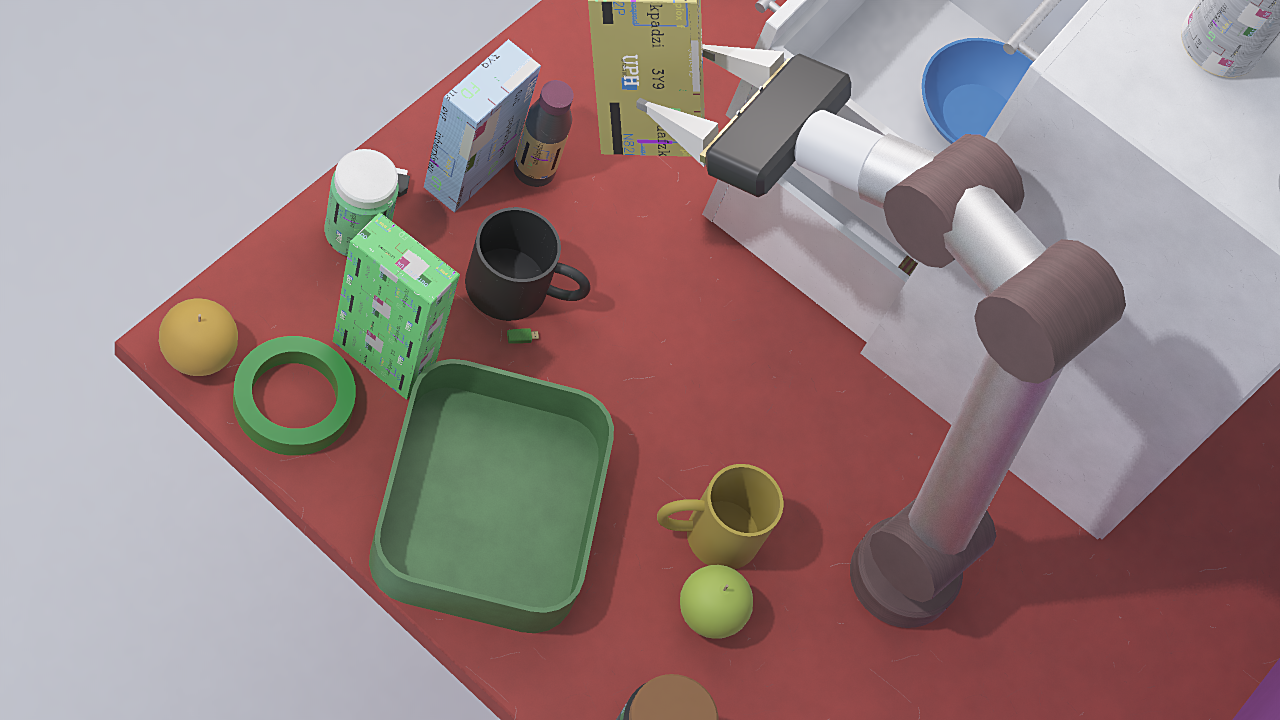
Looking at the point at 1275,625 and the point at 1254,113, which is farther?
the point at 1275,625

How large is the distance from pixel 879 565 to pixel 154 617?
1.065 metres

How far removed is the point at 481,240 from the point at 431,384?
147mm

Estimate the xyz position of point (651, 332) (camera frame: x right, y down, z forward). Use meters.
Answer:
(0.011, -0.026, 2.076)

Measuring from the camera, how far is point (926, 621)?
6.505ft

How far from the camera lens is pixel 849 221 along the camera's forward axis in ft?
7.109

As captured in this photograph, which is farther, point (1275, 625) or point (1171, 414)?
point (1275, 625)

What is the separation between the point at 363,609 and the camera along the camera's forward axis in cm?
269.8

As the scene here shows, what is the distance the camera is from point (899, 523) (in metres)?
1.906

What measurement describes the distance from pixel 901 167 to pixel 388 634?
1.199 m

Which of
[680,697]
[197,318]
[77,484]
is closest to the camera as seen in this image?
[680,697]

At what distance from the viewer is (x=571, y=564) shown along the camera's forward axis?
1951 mm

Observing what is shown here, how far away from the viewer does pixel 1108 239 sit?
1773 mm

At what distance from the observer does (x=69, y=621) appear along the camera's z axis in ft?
8.589

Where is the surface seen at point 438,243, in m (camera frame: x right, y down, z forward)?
(-0.190, -0.110, 2.072)

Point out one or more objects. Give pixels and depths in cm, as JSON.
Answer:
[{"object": "bottle", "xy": [544, 135], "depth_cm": 204.1}, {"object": "box", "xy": [481, 125], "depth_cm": 196.7}]

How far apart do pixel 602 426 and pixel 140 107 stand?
4.011 ft

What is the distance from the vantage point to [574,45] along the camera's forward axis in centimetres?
220.5
